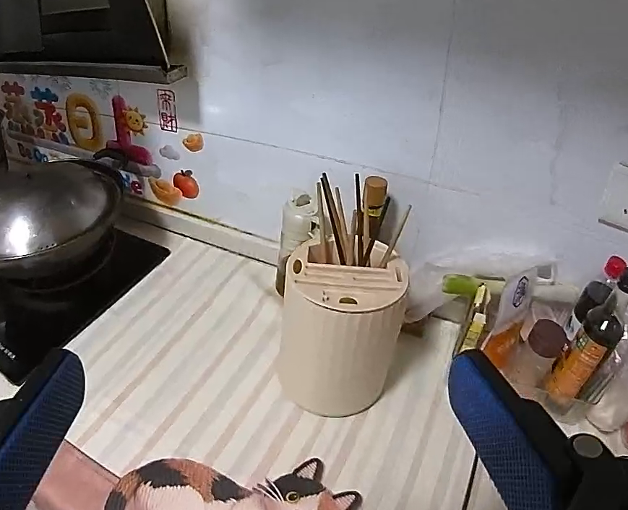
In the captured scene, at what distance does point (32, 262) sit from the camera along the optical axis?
0.554m

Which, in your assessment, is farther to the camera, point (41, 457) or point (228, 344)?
point (228, 344)

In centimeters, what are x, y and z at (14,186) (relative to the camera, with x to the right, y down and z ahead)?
(-50.0, -10.8, 61.5)

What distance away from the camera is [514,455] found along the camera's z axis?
0.085 meters

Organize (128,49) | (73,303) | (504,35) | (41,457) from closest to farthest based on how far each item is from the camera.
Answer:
(41,457)
(504,35)
(128,49)
(73,303)

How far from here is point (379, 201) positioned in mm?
603

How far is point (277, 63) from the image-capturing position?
0.600 meters

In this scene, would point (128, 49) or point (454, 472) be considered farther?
point (128, 49)

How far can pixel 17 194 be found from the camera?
60.8cm

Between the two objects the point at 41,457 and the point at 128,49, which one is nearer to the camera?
the point at 41,457

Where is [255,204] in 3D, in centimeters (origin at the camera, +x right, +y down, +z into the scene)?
(-10.1, -8.8, 76.4)

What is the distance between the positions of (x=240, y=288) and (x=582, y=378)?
564 mm

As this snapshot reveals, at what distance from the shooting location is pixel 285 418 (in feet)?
1.829

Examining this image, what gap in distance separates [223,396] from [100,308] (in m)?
0.271

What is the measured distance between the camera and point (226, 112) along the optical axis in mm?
681

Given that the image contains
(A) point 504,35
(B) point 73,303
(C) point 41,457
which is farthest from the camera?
(B) point 73,303

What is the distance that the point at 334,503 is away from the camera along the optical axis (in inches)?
18.30

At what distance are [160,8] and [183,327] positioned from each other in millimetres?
512

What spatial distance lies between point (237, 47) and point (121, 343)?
0.487m

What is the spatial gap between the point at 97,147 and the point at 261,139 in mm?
419

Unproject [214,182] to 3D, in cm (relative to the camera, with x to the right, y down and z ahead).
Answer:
(-17.7, -13.0, 77.3)

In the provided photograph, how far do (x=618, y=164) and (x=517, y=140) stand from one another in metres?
0.151

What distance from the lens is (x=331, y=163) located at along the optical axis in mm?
662
